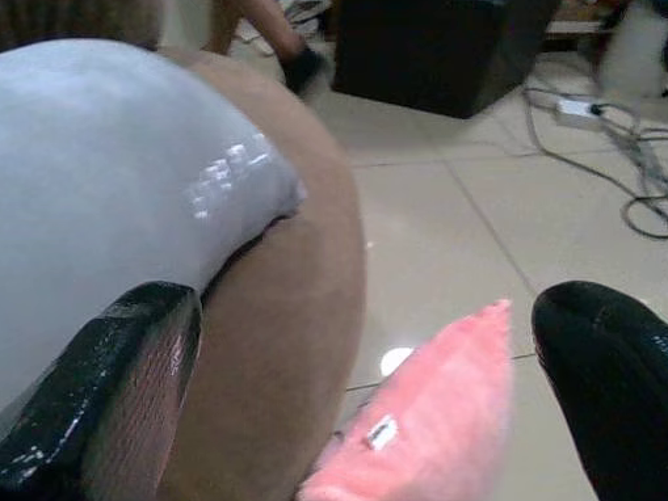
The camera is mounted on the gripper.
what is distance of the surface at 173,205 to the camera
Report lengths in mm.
The depth is 303mm.
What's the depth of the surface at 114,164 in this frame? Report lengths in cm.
27.5cm, roughly.
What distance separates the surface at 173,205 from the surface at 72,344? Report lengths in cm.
Around 24.0cm, point to point.
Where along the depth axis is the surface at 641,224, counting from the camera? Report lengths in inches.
Depth: 49.7in.
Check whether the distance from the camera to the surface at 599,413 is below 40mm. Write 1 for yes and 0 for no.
0
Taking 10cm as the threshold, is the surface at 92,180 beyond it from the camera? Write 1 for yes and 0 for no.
1
